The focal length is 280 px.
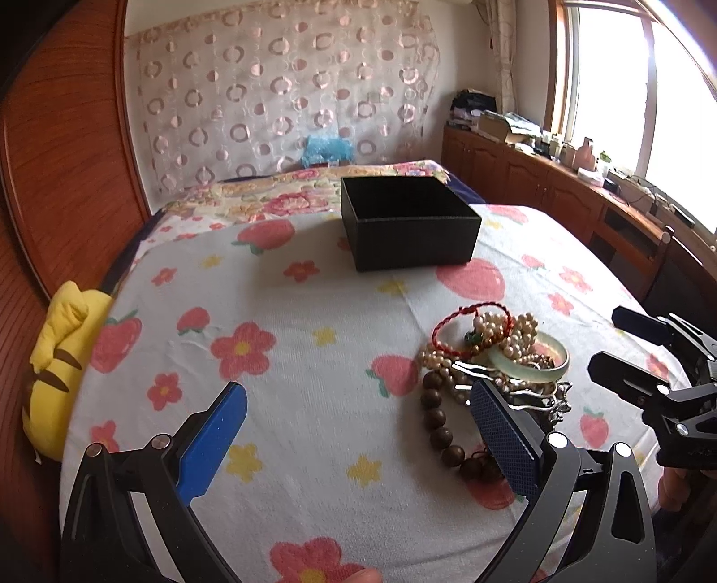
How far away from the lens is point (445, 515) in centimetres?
11.7

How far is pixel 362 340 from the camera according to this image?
0.691ft

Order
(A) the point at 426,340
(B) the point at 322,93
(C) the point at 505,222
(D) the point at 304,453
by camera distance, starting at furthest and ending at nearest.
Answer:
(B) the point at 322,93
(C) the point at 505,222
(A) the point at 426,340
(D) the point at 304,453

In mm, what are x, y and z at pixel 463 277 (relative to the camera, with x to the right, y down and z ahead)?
(108, -29, 269)

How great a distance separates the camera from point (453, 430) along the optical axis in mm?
156

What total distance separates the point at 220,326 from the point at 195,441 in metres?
0.170

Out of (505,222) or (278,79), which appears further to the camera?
(278,79)

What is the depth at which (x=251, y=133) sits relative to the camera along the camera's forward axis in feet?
5.244

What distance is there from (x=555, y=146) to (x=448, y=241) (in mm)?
1816

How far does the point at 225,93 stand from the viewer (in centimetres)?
132.9

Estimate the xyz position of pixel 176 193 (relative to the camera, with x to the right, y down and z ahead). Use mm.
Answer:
(-1432, -879, 1696)

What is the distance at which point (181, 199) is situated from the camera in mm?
1057

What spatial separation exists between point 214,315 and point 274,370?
0.290 ft

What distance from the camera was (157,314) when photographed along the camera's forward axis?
227 mm

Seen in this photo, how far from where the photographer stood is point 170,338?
0.678 feet

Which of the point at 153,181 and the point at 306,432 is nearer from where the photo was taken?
the point at 306,432

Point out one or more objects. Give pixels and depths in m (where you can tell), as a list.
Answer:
- red cord bracelet (471, 325)
- wooden cabinet (560, 193): 1.058 m
- yellow plush toy (58, 359)

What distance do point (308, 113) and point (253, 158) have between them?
0.526 meters
